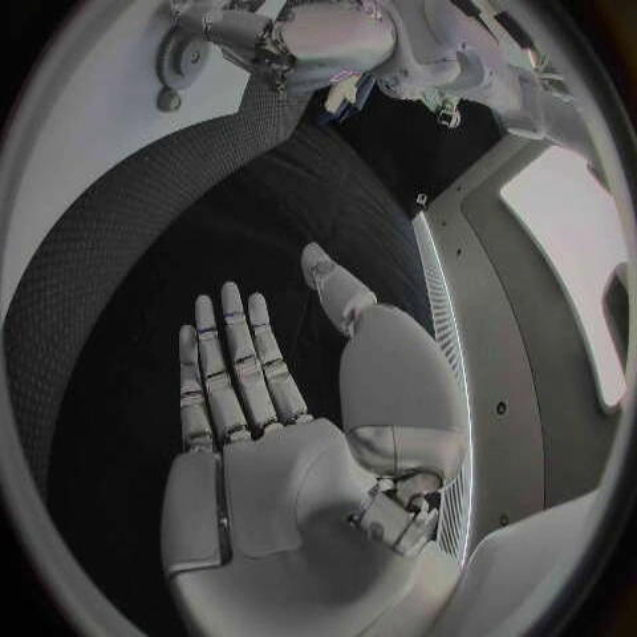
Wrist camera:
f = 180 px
farther one between the spot at pixel <220, 133> and the spot at pixel <211, 181> - The spot at pixel <211, 181>.
depth at the spot at pixel <170, 218> - 8 inches.
the spot at pixel <218, 136> observed depth - 8 inches.
farther from lens, the spot at pixel <179, 173> or the spot at pixel <228, 138> - The spot at pixel <228, 138>.
the spot at pixel <254, 151> distance from lens - 14 inches.
the spot at pixel <220, 133>–the spot at pixel <170, 218> distance - 5 inches.
